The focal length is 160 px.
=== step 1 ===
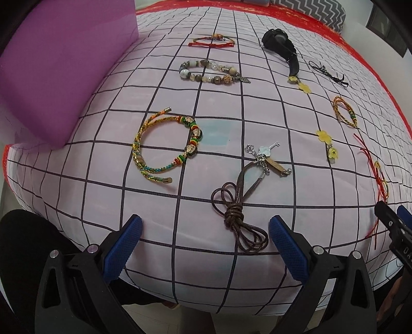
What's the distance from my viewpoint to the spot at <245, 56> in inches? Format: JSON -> {"estimate_in": 7.6}
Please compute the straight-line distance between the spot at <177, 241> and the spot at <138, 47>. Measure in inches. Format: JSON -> {"estimate_in": 12.2}
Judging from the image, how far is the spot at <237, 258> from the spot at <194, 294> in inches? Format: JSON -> {"estimate_in": 2.2}
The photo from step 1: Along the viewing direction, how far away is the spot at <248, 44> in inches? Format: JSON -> {"estimate_in": 8.4}
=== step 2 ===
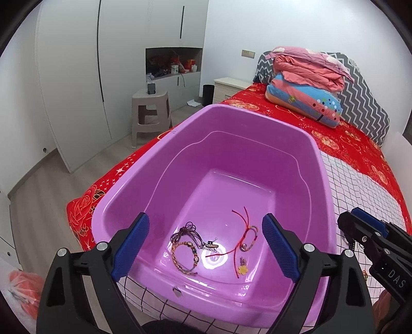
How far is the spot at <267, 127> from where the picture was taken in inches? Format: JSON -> {"estimate_in": 12.9}
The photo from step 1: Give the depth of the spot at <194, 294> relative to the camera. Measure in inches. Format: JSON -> {"estimate_in": 4.3}
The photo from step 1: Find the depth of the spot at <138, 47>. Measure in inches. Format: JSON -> {"estimate_in": 7.9}
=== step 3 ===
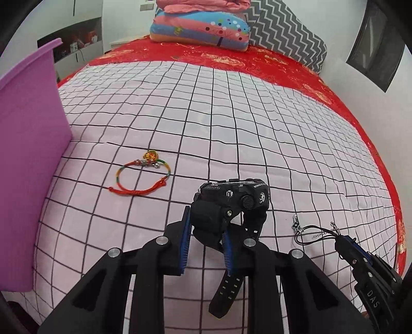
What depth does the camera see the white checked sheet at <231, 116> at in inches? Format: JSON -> {"estimate_in": 12.3}
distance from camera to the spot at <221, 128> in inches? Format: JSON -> {"estimate_in": 11.1}
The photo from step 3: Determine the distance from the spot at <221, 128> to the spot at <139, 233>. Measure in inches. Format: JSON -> {"estimate_in": 8.6}
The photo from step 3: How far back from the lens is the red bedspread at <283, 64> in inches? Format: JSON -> {"estimate_in": 35.8}
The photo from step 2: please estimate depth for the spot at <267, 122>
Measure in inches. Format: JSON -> {"estimate_in": 12.6}
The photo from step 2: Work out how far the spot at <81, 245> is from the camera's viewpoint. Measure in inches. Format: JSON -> {"estimate_in": 11.8}
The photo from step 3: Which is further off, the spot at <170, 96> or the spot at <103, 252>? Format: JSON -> {"estimate": "spot at <170, 96>"}
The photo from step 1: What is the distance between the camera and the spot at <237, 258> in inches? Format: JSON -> {"estimate_in": 4.2}
